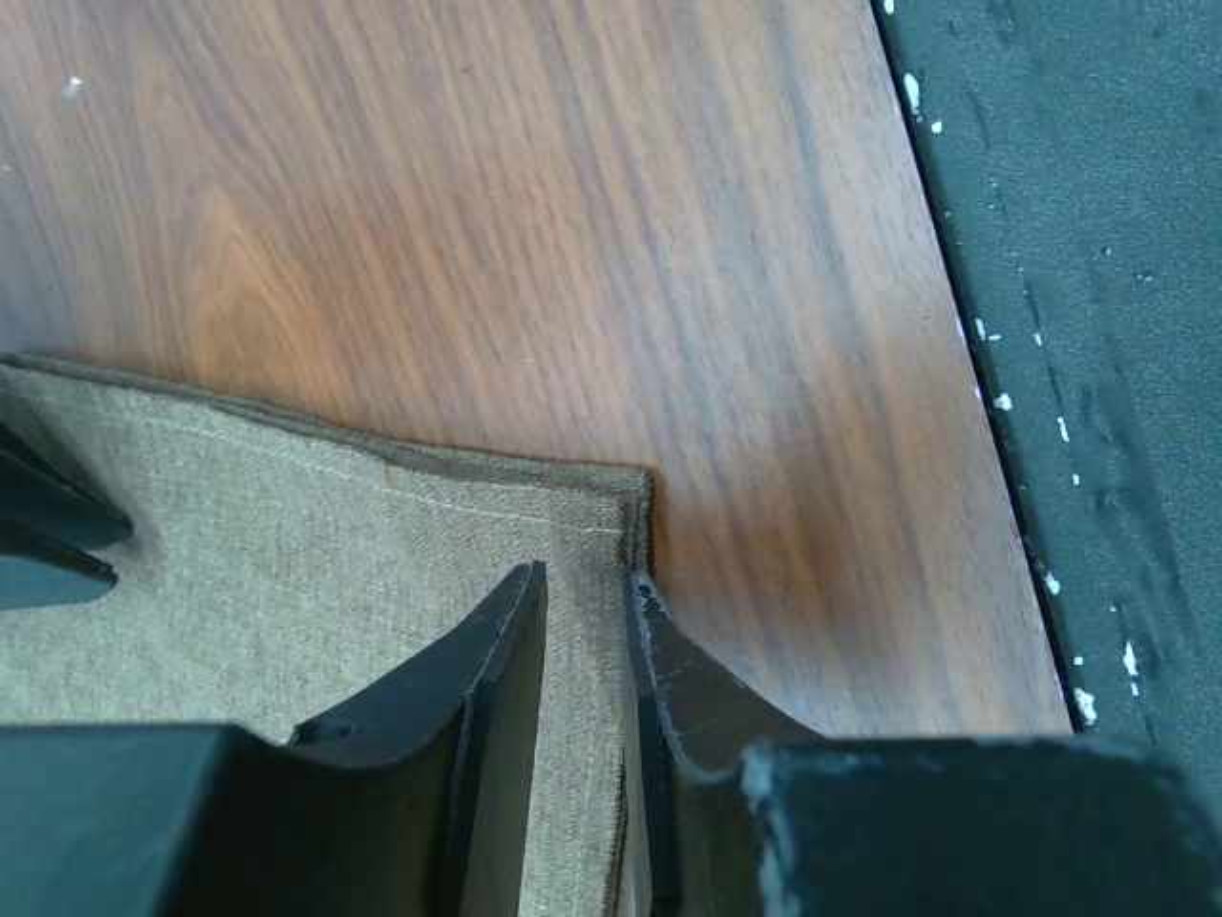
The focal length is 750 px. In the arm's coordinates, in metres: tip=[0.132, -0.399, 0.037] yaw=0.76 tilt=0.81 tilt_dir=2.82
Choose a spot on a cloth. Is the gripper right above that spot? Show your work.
Cloth: pixel (287, 535)
Going straight down, the gripper lands at: (623, 563)
Offset right in the picture ≈ -0.098 m
Offset up in the picture ≈ -0.003 m
Picture right, in the arm's axes = (cos(yaw), sin(yaw)) = (cos(0.76), sin(0.76)) = (0.725, 0.689)
Picture up, in the arm's axes = (-sin(yaw), cos(yaw)) = (-0.689, 0.725)
Move = offset right × picture right + offset up × picture up = -0.098 × (0.725, 0.689) + (-0.003) × (-0.689, 0.725) = (-0.069, -0.070) m
Target = tip + move = (0.132, -0.399) + (-0.069, -0.070) = (0.063, -0.469) m
Length of the move = √((-0.069)² + (-0.070)²) = 0.098 m
Lined up (within 0.02 m)? 0.098 ≥ 0.02, so no
